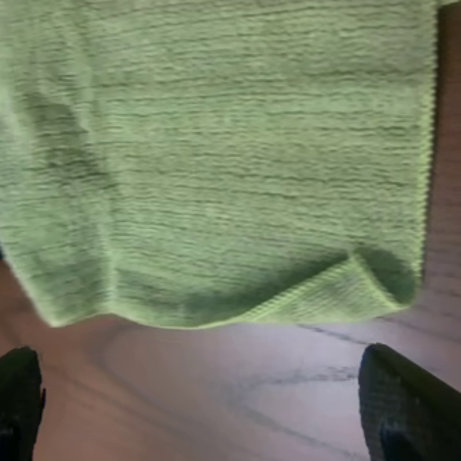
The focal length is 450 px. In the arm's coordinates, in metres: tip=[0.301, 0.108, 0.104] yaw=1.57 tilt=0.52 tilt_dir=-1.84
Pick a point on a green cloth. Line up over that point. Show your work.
Green cloth: at (181, 110)
Where the gripper would land: (326, 228)
Error right in the picture ≈ -0.071 m
Error up in the picture ≈ 0.046 m
Picture right, in the arm's axes = (cos(yaw), sin(yaw)) = (cos(1.57), sin(1.57)) = (0.001, 1.000)
Picture up, in the arm's axes = (-sin(yaw), cos(yaw)) = (-1.000, 0.001)
Move = error right × picture right + error up × picture up = -0.071 × (0.001, 1.000) + 0.046 × (-1.000, 0.001) = (-0.046, -0.071) m
Target = tip + move = (0.301, 0.108) + (-0.046, -0.071) = (0.255, 0.037) m
Distance to move = √((-0.046)² + (-0.071)²) = 0.085 m
Lined up already (within 0.02 m)? 0.085 ≥ 0.02, so no
